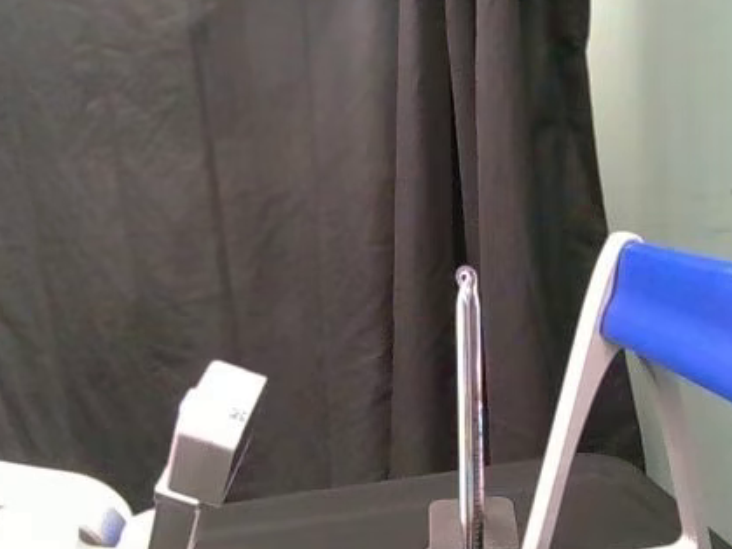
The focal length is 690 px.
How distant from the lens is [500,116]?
2.858 feet

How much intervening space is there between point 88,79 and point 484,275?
0.824 m

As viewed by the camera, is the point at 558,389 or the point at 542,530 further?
the point at 558,389

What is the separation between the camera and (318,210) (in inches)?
46.84

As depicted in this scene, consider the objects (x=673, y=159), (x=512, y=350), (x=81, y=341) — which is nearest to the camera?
(x=512, y=350)

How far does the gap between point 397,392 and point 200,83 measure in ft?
2.073

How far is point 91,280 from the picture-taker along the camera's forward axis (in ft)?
4.338

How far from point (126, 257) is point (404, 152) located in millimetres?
584

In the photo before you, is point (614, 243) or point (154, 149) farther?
point (154, 149)

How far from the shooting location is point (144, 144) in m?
1.258

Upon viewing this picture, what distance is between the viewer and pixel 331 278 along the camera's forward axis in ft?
3.864

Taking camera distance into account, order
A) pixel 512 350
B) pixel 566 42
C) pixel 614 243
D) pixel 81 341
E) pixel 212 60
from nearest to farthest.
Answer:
pixel 614 243
pixel 512 350
pixel 566 42
pixel 212 60
pixel 81 341

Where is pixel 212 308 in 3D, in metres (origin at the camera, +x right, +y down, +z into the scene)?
(-0.275, 0.061, 1.272)

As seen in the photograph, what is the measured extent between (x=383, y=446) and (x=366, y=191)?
1.384 feet

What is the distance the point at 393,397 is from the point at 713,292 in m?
0.756

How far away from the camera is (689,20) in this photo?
97.0 cm

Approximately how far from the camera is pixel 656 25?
1060 mm

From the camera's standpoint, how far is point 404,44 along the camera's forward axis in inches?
39.70

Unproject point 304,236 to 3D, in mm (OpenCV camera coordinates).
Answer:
(-104, -65, 1209)

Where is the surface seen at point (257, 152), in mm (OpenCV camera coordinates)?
(-185, -210, 1211)

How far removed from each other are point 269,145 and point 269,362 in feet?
1.255

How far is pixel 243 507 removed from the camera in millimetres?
703

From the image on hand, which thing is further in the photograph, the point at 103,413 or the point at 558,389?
the point at 103,413
